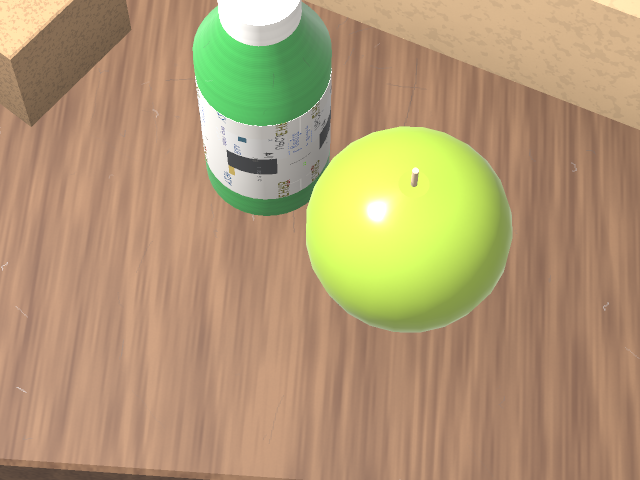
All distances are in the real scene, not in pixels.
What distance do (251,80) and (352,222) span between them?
64 millimetres

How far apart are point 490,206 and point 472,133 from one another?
0.09 m

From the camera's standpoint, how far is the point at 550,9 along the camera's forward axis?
632mm

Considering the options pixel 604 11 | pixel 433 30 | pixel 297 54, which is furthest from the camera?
pixel 433 30

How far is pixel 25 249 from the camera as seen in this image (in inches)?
25.57

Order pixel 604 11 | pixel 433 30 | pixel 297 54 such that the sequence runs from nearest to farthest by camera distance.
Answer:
pixel 297 54 → pixel 604 11 → pixel 433 30

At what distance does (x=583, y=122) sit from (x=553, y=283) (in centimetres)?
7.8

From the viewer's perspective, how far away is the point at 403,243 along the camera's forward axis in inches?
22.63

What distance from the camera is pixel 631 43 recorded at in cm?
62.7

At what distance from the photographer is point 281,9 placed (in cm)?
55.4

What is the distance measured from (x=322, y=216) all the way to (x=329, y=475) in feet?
0.33

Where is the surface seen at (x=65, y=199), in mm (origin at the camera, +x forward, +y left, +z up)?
(660, 107, 17)

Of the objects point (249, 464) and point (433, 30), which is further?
point (433, 30)

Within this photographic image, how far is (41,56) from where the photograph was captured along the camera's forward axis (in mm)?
646

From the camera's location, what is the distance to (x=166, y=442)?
0.61 m

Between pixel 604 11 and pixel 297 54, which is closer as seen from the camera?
pixel 297 54

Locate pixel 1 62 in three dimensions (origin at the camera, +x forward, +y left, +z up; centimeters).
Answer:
(63.7, 12.9, 7.2)

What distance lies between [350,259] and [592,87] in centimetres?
15.0

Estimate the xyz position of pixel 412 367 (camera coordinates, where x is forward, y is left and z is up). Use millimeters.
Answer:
(627, -37, -51)

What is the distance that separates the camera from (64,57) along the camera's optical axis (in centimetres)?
66.2

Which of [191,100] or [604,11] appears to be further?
[191,100]

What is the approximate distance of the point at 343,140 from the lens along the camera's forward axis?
673 mm

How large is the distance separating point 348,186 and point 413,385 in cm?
9.0
